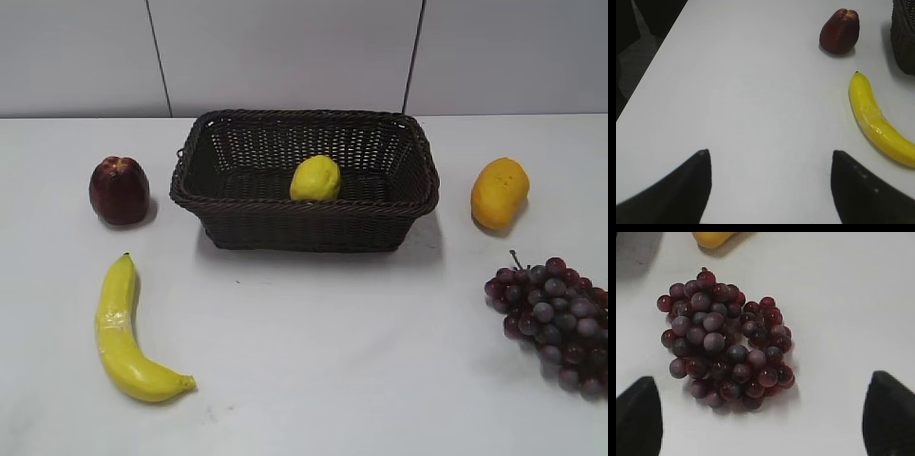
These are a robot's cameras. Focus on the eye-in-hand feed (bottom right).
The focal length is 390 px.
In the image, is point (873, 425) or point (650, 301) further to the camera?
point (650, 301)

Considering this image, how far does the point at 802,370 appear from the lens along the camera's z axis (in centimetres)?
40.5

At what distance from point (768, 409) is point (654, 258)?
0.846 feet

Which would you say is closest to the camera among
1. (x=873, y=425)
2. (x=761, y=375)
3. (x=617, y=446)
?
(x=617, y=446)

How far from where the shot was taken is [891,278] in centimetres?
47.6

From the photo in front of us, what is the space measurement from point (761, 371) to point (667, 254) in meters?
0.243

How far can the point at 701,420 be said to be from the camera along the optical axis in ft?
1.239

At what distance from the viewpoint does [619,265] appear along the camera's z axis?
49.8 centimetres

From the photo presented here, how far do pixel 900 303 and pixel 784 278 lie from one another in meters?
0.140

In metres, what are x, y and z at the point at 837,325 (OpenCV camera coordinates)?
(0.080, -0.020, 0.435)

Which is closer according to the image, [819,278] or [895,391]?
[895,391]

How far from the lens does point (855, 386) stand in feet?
1.284

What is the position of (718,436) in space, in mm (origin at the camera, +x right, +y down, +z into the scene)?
(-43, 85, 368)

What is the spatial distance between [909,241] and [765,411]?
30.8 cm

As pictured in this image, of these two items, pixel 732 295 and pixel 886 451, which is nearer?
pixel 886 451

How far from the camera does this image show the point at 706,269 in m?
0.440

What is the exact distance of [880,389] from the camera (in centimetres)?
10.9

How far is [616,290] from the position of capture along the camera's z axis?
1.553ft

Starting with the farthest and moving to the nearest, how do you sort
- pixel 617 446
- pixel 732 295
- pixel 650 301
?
pixel 650 301, pixel 732 295, pixel 617 446

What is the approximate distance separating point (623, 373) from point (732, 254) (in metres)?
0.206

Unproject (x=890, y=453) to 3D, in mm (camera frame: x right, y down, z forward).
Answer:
(33, 29, 105)

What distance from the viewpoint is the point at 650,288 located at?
47.4cm

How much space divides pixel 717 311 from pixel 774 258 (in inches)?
6.12
